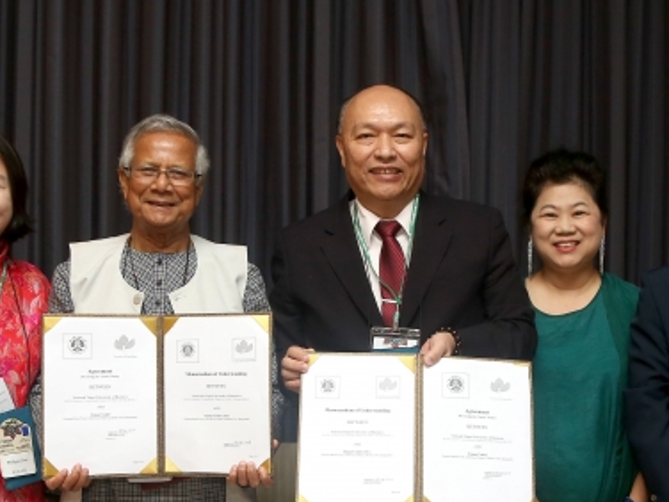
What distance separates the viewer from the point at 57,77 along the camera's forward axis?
3.11 meters

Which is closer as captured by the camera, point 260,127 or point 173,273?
point 173,273

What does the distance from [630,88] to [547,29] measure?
34cm

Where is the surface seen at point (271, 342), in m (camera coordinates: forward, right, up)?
(2.15, -0.14, -0.20)

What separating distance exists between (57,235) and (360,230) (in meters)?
1.17

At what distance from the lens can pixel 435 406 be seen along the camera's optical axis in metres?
2.06

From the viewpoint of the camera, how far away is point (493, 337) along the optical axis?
222cm

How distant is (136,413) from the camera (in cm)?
213

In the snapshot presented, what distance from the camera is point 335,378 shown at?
6.80ft

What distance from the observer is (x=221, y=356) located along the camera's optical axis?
2138mm

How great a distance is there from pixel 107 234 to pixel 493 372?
5.05 feet

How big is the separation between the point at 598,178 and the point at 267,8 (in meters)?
1.30

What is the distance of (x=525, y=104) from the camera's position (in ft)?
10.6

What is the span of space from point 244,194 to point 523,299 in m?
1.17

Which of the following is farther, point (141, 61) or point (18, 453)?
point (141, 61)

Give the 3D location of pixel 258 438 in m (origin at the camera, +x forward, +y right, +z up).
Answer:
(2.12, -0.17, -0.41)

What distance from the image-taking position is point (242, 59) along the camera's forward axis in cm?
321

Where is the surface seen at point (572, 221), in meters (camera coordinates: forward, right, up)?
(2.38, 0.58, 0.07)

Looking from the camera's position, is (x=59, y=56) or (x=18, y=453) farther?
(x=59, y=56)

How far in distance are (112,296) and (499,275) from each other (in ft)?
3.03

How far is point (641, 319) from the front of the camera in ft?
7.50
